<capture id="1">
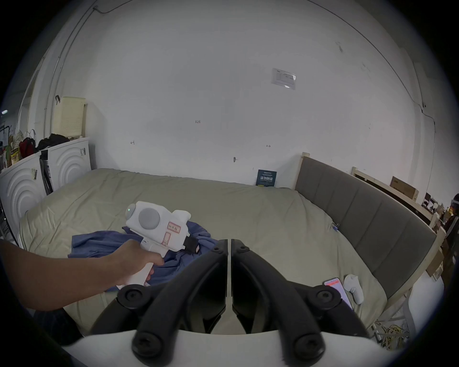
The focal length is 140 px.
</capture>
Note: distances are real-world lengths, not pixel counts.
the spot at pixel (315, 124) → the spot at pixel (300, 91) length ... 338 millimeters.
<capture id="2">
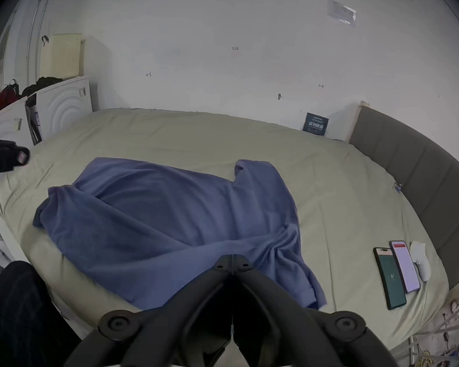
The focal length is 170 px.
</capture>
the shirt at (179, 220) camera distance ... 291 millimeters.
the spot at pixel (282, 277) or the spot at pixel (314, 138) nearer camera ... The spot at pixel (282, 277).
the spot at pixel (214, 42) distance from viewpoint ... 832 millimeters.
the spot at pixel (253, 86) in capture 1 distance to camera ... 921 millimeters.
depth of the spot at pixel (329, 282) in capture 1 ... 300 millimeters.
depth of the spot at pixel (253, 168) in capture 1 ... 1167 millimeters.
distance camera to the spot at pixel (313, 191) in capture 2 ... 429 millimeters.
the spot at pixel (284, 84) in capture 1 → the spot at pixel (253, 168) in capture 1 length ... 812 millimeters.
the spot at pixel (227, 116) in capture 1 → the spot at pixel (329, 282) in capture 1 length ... 1192 millimeters.
